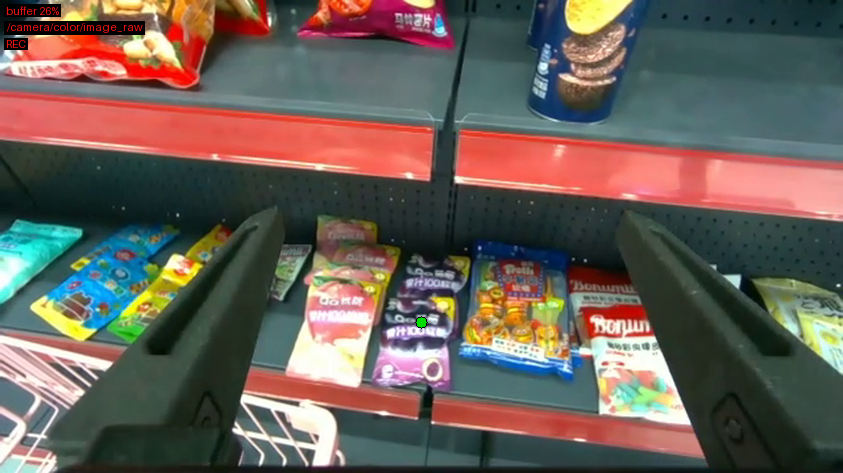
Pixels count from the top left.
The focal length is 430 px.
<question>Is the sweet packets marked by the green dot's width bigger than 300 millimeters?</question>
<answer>no</answer>
